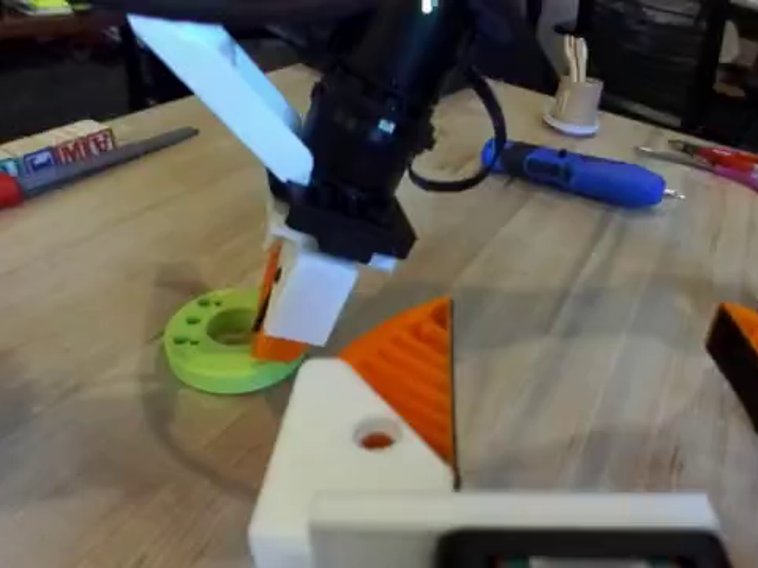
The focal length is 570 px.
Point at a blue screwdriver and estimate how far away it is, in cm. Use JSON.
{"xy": [613, 182], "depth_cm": 62.2}
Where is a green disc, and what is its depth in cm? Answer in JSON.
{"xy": [209, 330], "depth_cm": 38.1}
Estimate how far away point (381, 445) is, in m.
0.118
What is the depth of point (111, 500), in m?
0.293
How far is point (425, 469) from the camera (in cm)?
10.7
